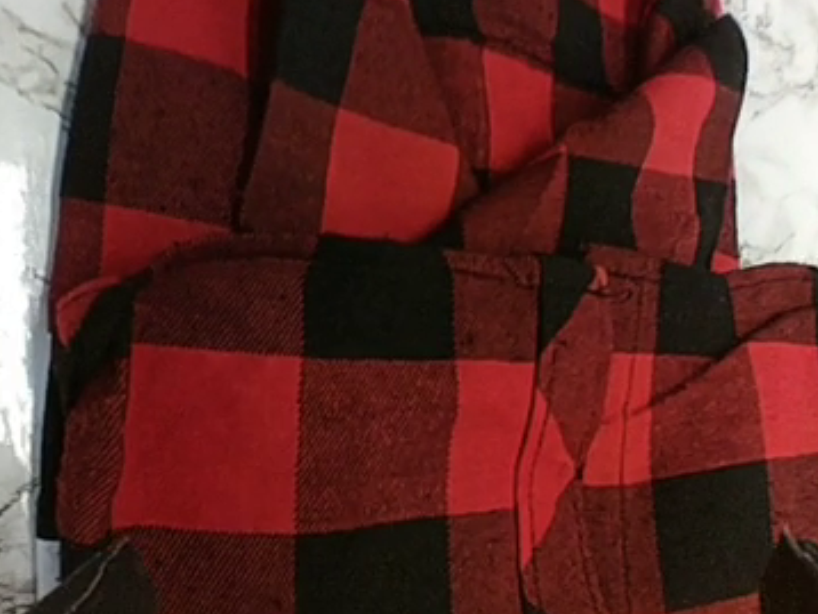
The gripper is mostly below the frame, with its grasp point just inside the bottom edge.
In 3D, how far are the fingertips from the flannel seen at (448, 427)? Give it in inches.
3.2
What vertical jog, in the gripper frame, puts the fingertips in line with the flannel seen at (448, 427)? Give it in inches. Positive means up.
-1.3
